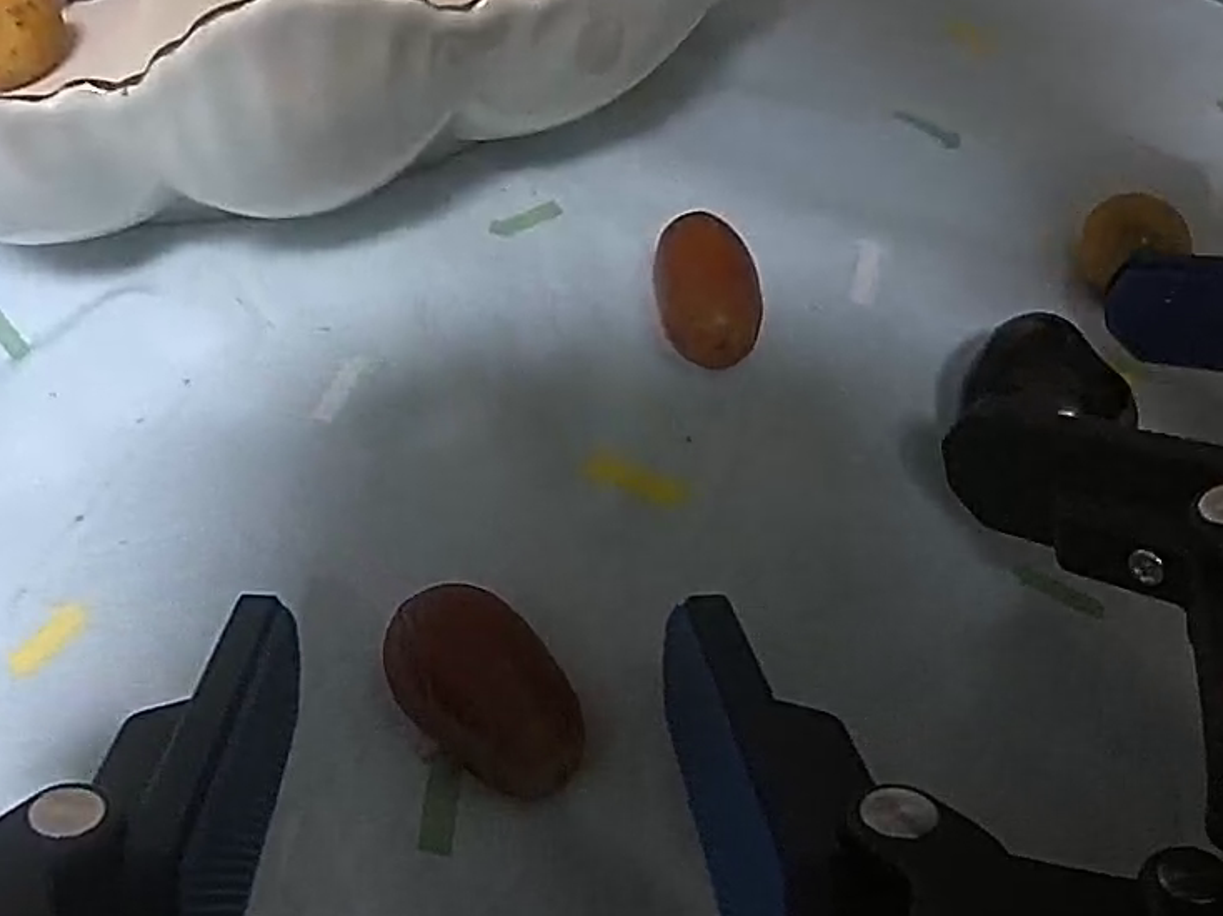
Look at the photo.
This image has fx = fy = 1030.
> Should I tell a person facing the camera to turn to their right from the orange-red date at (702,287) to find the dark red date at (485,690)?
yes
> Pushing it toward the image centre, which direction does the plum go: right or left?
left
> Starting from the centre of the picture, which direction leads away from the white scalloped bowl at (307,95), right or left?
right
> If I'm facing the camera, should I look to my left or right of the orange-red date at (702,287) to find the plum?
left
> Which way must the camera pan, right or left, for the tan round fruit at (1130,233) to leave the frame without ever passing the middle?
left
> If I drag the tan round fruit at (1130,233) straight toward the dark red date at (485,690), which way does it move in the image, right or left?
left
